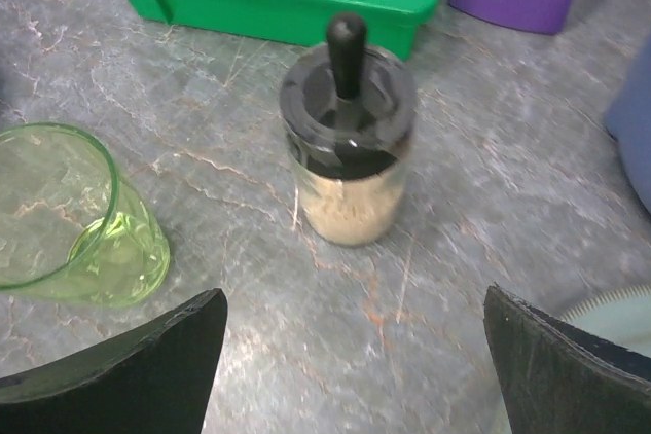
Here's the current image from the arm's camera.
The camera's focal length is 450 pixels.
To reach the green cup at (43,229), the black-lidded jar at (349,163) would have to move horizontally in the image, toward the left.
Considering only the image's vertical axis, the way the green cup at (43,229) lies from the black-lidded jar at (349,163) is down.
